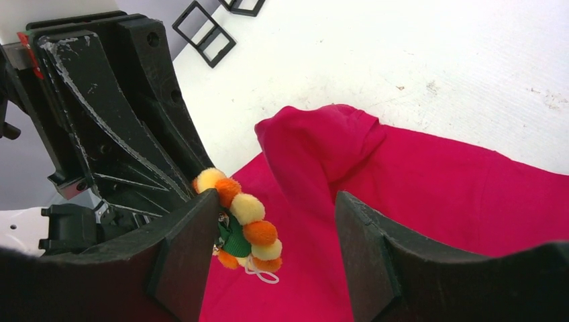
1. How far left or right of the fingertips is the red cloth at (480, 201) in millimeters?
Right: 213 mm.
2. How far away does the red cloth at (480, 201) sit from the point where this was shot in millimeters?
306 mm.
